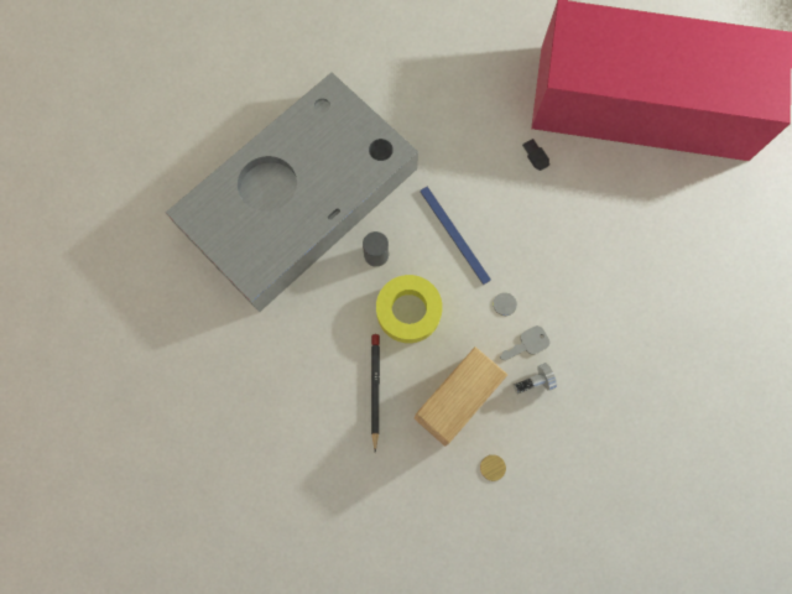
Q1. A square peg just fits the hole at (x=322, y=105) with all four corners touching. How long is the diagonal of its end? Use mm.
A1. 15

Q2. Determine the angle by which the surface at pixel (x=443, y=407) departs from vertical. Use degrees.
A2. 90

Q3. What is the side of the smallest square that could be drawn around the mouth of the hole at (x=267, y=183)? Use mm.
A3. 54

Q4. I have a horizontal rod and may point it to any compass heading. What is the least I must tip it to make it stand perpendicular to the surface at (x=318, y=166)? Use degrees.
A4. 90

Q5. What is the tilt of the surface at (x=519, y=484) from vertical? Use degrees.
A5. 90

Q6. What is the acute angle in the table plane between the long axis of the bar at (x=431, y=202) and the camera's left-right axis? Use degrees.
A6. 58

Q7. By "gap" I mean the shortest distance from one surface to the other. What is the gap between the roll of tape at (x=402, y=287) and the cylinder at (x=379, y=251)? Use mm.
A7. 21

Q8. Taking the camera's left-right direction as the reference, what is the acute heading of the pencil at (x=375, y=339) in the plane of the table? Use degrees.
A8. 90

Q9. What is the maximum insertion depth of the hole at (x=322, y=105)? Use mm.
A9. 4

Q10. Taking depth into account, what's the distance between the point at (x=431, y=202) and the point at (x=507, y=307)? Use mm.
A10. 124

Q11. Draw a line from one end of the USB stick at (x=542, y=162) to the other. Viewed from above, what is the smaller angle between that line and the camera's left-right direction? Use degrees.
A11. 61

